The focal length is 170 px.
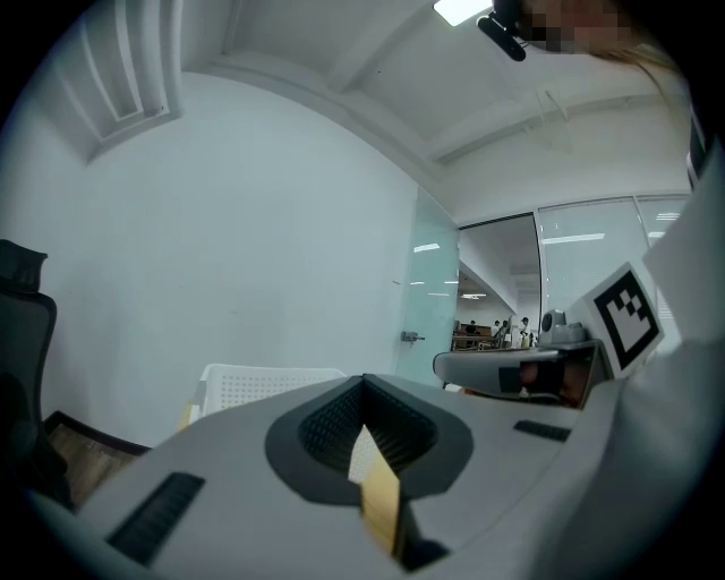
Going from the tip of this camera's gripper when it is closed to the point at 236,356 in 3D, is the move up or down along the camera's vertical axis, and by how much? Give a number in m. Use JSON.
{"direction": "down", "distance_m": 0.276}

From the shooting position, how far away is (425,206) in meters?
1.528

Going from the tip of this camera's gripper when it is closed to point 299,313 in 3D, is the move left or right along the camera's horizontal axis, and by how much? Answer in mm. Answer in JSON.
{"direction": "left", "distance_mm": 355}

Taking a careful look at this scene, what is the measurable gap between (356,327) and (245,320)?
0.675 meters

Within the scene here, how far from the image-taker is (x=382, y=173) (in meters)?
1.287

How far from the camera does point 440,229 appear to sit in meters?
1.678

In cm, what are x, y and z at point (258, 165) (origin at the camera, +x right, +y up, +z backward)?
(-58.3, 71.4, -75.8)

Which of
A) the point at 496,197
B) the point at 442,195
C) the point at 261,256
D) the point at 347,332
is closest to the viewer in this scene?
the point at 261,256

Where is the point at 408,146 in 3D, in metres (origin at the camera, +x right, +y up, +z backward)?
(0.583, 1.803, -1.718)

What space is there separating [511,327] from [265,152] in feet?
19.997

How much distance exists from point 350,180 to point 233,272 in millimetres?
973

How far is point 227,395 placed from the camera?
1.013 feet

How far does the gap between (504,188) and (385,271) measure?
1.811 meters

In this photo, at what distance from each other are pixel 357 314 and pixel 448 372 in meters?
1.029

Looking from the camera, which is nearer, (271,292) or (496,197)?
(271,292)

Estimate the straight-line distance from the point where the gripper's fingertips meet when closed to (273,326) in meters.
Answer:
0.881

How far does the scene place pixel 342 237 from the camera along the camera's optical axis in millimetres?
1080

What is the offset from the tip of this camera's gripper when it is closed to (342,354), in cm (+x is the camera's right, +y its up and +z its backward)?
(-13.1, -35.9, -97.0)

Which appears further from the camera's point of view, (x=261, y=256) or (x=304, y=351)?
(x=304, y=351)

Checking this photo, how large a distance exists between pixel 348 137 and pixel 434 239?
3.993ft

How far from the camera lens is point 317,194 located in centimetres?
97.2

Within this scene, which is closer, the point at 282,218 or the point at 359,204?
the point at 282,218

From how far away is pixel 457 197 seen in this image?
1.962m

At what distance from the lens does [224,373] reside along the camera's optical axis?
1.032 ft

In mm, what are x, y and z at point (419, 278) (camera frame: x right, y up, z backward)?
(520, 118, -1481)

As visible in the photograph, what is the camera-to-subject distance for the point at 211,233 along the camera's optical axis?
655mm

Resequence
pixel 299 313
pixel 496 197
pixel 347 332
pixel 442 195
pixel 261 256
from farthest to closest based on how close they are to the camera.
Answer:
pixel 442 195 → pixel 496 197 → pixel 347 332 → pixel 299 313 → pixel 261 256
